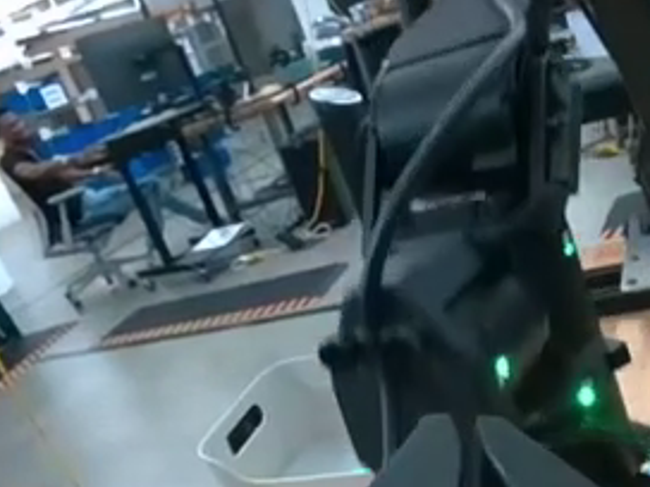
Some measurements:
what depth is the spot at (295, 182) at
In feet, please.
Depth: 15.3 ft.
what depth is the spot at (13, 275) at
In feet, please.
Depth: 18.3 ft.
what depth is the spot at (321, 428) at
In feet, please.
Depth: 2.2 ft.
